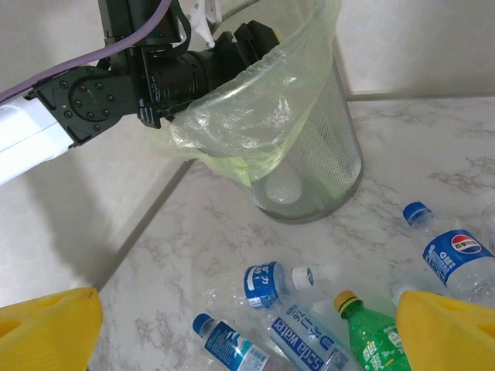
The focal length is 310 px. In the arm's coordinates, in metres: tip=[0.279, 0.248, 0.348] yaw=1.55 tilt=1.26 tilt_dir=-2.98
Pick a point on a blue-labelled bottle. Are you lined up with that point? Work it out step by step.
Blue-labelled bottle: pixel (271, 282)
Spot straight below the gripper: below the image
Offset right in the image ≈ -0.115 m
Offset up in the image ≈ 0.159 m
Image right, in the arm's axes = (cos(yaw), sin(yaw)) = (cos(1.55), sin(1.55)) = (0.021, 1.000)
Image up, in the arm's axes = (-sin(yaw), cos(yaw)) = (-1.000, 0.021)
Move = offset right · image right + offset up · image up = -0.115 · (0.021, 1.000) + 0.159 · (-1.000, 0.021) = (-0.161, -0.112) m
Goal = tip + move = (0.279, 0.248) + (-0.161, -0.112) = (0.118, 0.136) m
Distance to move = √((-0.161)² + (-0.112)²) = 0.196 m
Lined up (within 0.02 m)? 0.196 ≥ 0.02, so no
